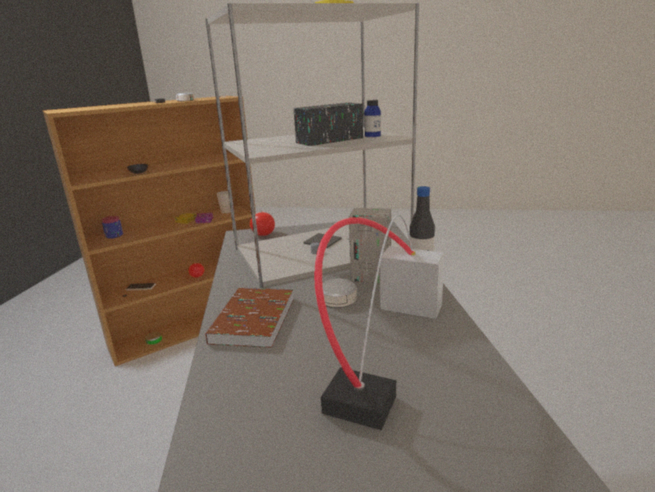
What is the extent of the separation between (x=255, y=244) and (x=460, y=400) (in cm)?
58.0

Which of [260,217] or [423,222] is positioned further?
[260,217]

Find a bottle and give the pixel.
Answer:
(372,120)

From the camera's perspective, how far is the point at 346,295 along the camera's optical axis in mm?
1000

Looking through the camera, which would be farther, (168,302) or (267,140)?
(168,302)

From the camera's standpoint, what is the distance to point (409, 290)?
0.95 m

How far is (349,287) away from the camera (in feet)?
3.36

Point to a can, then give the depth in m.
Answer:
(339, 293), 1.001 m

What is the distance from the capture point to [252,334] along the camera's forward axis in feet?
2.89

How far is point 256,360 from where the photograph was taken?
0.84 m

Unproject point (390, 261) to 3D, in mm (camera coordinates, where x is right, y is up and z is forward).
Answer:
(132, -33, 941)

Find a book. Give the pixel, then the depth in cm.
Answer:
[251, 318], 93.7 cm

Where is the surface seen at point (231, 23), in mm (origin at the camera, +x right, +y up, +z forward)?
(-192, 443, 901)

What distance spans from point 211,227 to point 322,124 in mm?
1690

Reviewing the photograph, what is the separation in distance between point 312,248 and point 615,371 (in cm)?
173.1

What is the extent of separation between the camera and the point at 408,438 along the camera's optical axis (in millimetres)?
653

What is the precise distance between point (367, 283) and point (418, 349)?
0.965ft

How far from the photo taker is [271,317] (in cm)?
93.6

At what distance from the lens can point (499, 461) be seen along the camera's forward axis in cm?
60.9

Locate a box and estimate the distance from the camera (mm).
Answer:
(368, 243), 1082 mm

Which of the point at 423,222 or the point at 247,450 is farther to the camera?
the point at 423,222
